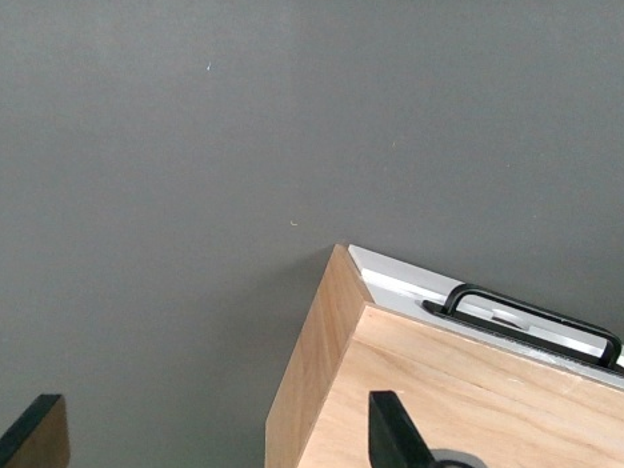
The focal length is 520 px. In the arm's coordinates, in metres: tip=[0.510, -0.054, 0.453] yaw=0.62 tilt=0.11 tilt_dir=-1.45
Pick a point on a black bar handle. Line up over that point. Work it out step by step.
Black bar handle: pixel (463, 291)
Where the gripper would land: (263, 211)
Error right in the image ≈ 0.183 m
Error up in the image ≈ -0.051 m
Image right, in the arm's axes = (cos(yaw), sin(yaw)) = (cos(0.62), sin(0.62)) = (0.814, 0.581)
Image up, in the arm's axes = (-sin(yaw), cos(yaw)) = (-0.581, 0.814)
Move = error right * image right + error up * image up = 0.183 * (0.814, 0.581) + (-0.051) * (-0.581, 0.814) = (0.179, 0.065) m
Target = tip + move = (0.510, -0.054) + (0.179, 0.065) = (0.689, 0.011) m
Length of the move = sqrt(0.179^2 + 0.065^2) = 0.190 m
Already lined up (within 0.02 m)? 0.190 >= 0.02, so no
